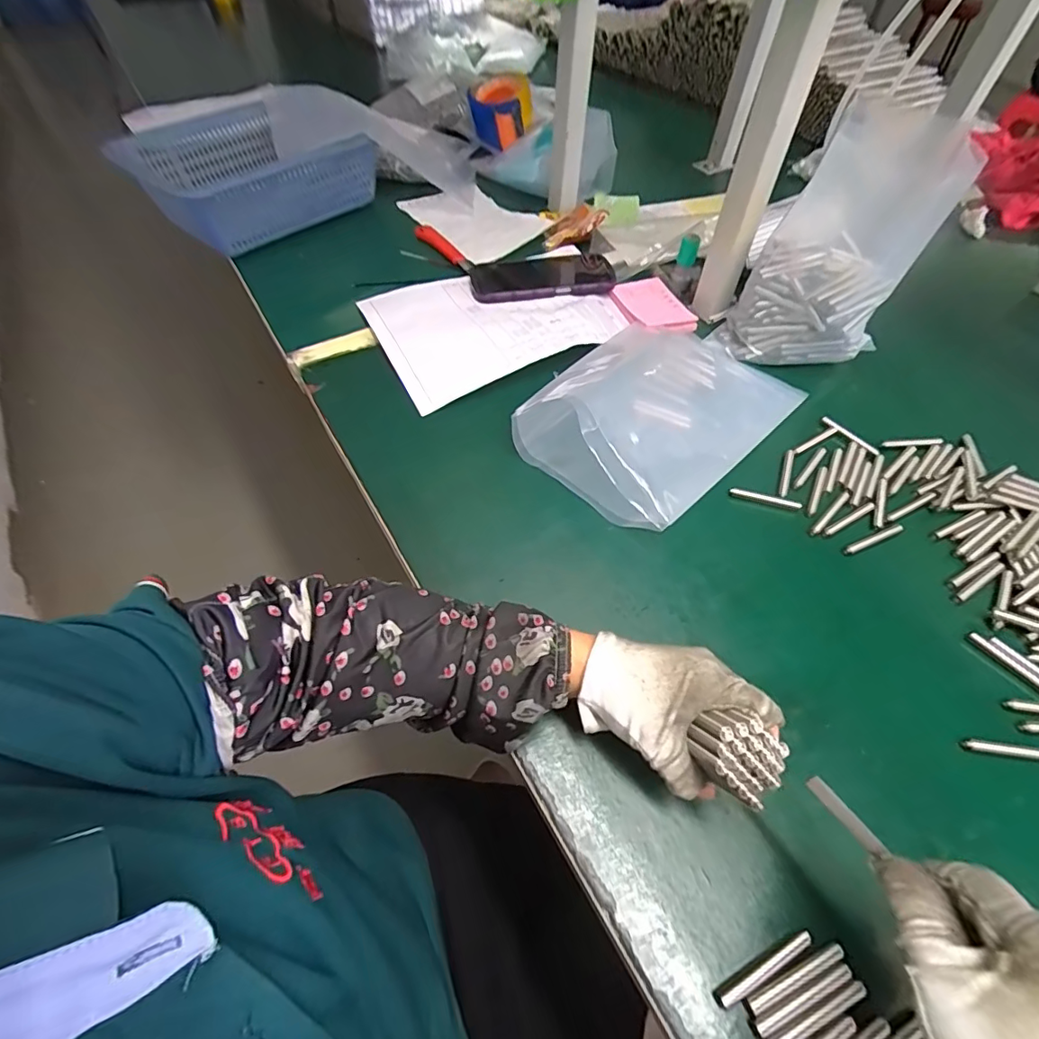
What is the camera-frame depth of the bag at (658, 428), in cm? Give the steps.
Edge pixels: (512, 436), (806, 395)
Real size across the line of sight ≈ 27.5 cm
Size in pixels = √((806 - 512)² + (436 - 395)²) = 297 px
Focal length ≈ 510 px
Distance = focal length × real size / size in pixels = 510 × 27.5 / 297 = 47.2 cm
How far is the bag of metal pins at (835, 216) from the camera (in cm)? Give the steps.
Edge pixels: (932, 111), (776, 365)
Real size across the line of sight ≈ 28.3 cm
Size in pixels = √((932 - 776)² + (365 - 111)²) = 298 px
Distance = focal length × real size / size in pixels = 510 × 28.3 / 298 = 48.4 cm
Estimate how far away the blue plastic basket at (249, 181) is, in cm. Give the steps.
Edge pixels: (155, 204), (374, 145)
Real size across the line of sight ≈ 30.7 cm
Size in pixels = √((374 - 155)² + (204 - 145)²) = 227 px
Distance = focal length × real size / size in pixels = 510 × 30.7 / 227 = 69.0 cm
